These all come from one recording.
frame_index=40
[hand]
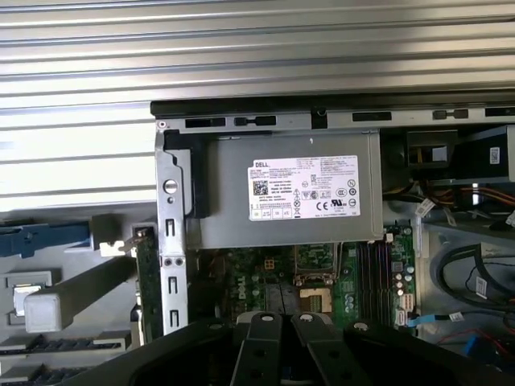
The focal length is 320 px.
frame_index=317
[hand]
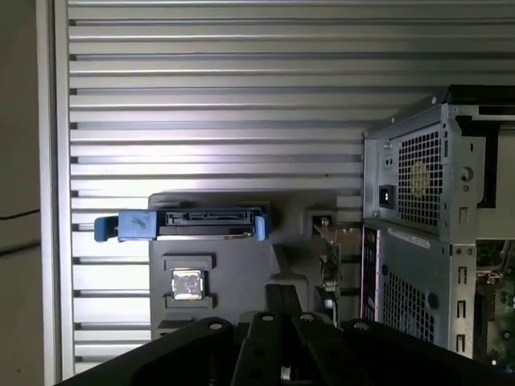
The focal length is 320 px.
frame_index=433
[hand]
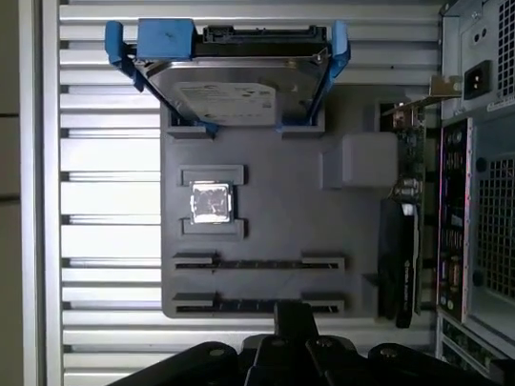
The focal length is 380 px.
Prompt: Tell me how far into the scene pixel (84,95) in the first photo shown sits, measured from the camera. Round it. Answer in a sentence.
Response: The distance between the lens and pixel (84,95) in the first photo shown is 38 cm.

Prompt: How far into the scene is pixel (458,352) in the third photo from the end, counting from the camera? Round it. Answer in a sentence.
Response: The distance from the camera to pixel (458,352) in the third photo from the end comes out to 38 cm.

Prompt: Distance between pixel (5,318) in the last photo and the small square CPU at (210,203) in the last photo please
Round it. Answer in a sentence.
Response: A string stretched from pixel (5,318) in the last photo to the small square CPU at (210,203) in the last photo would measure 122 cm.

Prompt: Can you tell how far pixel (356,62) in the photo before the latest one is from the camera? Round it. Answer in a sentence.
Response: Pixel (356,62) in the photo before the latest one is at a depth of 37 cm.

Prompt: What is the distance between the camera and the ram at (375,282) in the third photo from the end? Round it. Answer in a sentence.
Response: The camera is separated from the ram at (375,282) in the third photo from the end by 36 cm.

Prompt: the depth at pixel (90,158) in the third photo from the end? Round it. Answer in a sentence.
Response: The camera sees pixel (90,158) in the third photo from the end at a depth of 38 cm.

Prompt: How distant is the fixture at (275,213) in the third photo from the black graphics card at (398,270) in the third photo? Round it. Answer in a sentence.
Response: The black graphics card at (398,270) in the third photo and the fixture at (275,213) in the third photo are 11 cm apart.

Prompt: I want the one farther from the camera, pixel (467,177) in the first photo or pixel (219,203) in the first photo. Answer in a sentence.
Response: Out of pixel (467,177) in the first photo and pixel (219,203) in the first photo, the one further from the camera is pixel (467,177) in the first photo.

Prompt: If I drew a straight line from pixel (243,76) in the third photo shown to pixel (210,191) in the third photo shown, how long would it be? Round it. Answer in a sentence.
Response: Measured in 3D, the distance from pixel (243,76) in the third photo shown to pixel (210,191) in the third photo shown is 14 cm.

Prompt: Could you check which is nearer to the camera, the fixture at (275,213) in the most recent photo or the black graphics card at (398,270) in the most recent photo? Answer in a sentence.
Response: Measured from the camera, the closer of the fixture at (275,213) in the most recent photo and the black graphics card at (398,270) in the most recent photo is the black graphics card.

